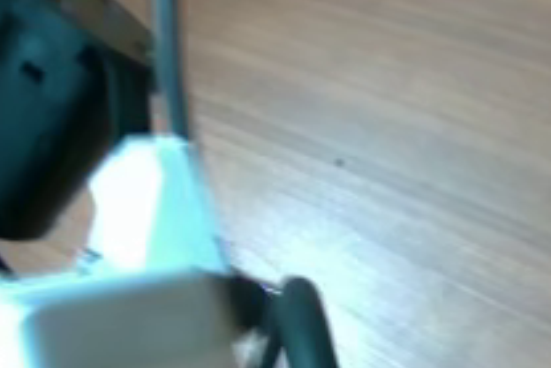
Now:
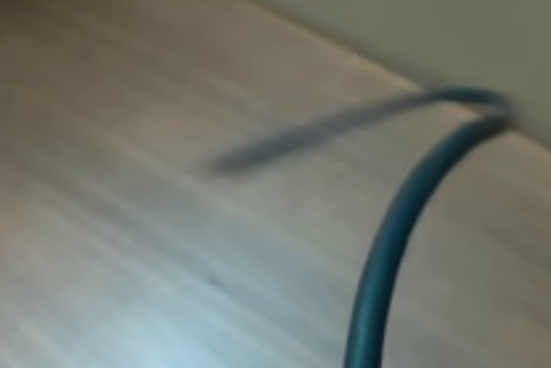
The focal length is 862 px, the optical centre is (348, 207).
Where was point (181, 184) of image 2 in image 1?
[292, 78]
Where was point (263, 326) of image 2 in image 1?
[391, 196]
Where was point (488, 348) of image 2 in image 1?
out of view
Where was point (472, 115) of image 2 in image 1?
out of view
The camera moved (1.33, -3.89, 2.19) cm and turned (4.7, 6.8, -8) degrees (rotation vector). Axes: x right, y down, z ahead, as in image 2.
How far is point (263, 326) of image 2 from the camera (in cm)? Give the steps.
Match in image 1: (391, 196)
Lens distortion: small
With the camera's turn undone = (391, 196) rotated by (-4.7, -6.8, 8) degrees = (285, 266)
Parallax in y = 266 - 326 = -60 px
Pixels from centre = 266 - 207 = 59 px
Depth = (focal length · move down - pixels from centre · move ahead) / parallax = (862 · (-3.89) - 59 · 2.19) / (-60) = (-3353.18 - 129.21) / (-60) = -3482.39 / (-60) = 58.0 cm
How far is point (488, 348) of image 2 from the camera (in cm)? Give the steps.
Match in image 1: out of view, so can't triangulate
Estimated depth ≈ 54.5 cm
